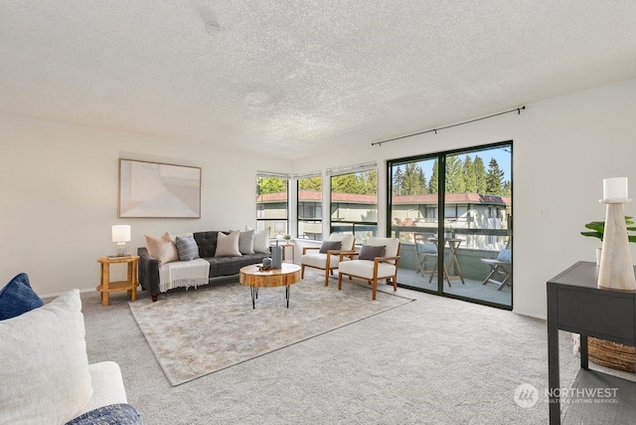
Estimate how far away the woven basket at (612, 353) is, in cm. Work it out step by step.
Edge pixels: (588, 349), (635, 361)
Physical size ≈ 39.7 cm
Size in the image = √((635 − 588)² + (361 − 349)²) = 49 px
Focal length ≈ 290 px
Depth = focal length × physical size / size in the image = 290 × 39.7 / 49 = 235.0 cm
